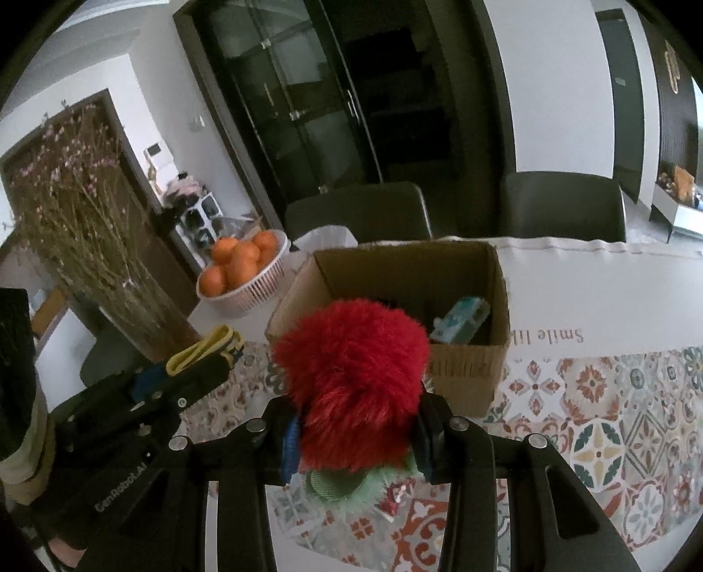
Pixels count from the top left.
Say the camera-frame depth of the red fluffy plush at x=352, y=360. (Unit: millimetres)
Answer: ~90 millimetres.
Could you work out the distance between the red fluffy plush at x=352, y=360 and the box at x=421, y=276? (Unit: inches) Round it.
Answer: ~10 inches.
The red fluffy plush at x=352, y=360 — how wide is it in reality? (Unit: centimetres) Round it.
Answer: ~5 centimetres.
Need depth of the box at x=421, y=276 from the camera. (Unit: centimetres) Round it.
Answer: ~34 centimetres.
